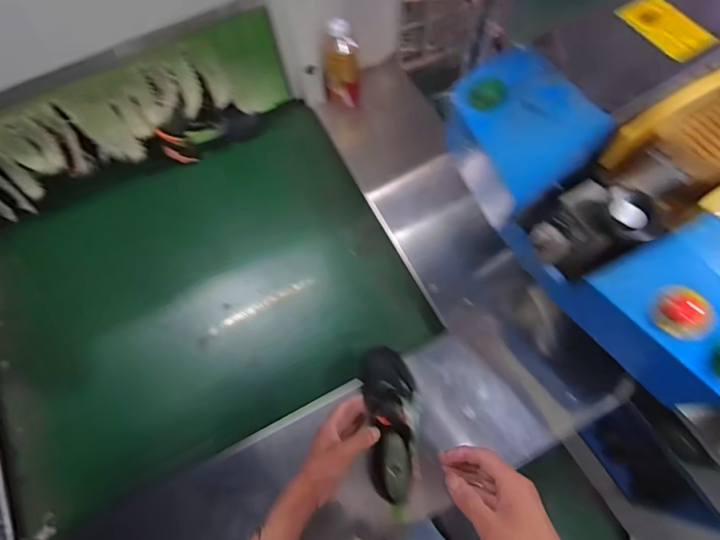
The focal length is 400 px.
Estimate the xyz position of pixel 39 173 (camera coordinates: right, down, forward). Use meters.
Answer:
(-0.618, -0.185, 0.773)

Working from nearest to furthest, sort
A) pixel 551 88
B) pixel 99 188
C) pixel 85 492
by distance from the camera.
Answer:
1. pixel 551 88
2. pixel 85 492
3. pixel 99 188

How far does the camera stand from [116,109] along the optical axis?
75.9 cm

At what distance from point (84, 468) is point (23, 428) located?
0.472 ft

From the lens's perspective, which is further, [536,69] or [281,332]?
[281,332]

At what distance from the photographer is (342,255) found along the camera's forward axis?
0.829 meters

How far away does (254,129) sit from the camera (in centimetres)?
92.1

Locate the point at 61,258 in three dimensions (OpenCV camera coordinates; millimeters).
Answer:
(-609, -24, 819)

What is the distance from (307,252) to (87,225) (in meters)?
0.474

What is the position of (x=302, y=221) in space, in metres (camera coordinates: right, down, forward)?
(-0.119, -0.100, 0.835)

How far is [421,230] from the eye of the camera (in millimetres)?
833

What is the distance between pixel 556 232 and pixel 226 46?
672 millimetres

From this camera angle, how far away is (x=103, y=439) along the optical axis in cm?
69.6

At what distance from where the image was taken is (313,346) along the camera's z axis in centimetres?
79.5

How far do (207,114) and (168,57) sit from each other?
126 millimetres

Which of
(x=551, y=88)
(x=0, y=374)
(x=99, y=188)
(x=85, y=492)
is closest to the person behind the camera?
(x=551, y=88)

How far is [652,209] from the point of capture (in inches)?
19.63

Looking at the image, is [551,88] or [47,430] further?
[47,430]

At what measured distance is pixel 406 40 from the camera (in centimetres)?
158.3

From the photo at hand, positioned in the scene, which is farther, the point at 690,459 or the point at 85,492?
the point at 690,459

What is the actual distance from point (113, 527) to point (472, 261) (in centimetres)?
78.2

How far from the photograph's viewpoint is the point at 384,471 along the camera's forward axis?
21.23 inches

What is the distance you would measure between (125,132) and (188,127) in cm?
11.6
